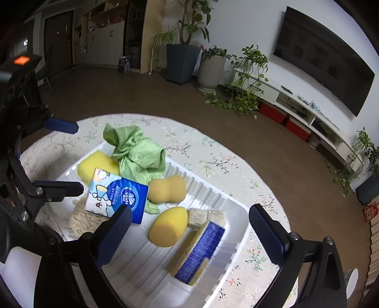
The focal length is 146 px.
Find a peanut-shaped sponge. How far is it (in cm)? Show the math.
Pixel: (165, 189)
Opposite edges: (166, 177), (167, 202)
Apparent span = √((167 - 166)² + (202 - 177)²) = 25 px
Real span ≈ 3.4 cm
Distance = focal length · real span / apparent span = 146 · 3.4 / 25 = 19.9 cm
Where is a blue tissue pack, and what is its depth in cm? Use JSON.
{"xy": [118, 194], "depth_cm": 15.3}
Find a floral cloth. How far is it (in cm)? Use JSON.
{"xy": [213, 154], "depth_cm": 29.2}
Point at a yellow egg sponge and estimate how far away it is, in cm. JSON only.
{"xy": [168, 226], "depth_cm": 15.5}
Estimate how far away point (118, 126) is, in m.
0.30
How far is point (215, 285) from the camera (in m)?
0.12
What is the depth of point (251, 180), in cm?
26.3
